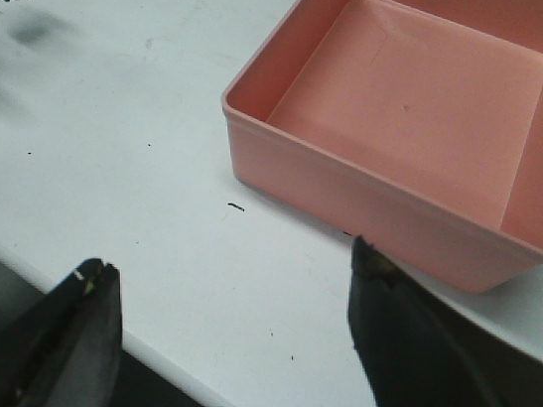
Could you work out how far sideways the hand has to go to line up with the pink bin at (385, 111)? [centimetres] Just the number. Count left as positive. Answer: -15.2
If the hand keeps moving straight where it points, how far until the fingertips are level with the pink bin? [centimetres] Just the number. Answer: 36.1
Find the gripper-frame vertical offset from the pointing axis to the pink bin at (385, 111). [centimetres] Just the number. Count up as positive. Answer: -5.4
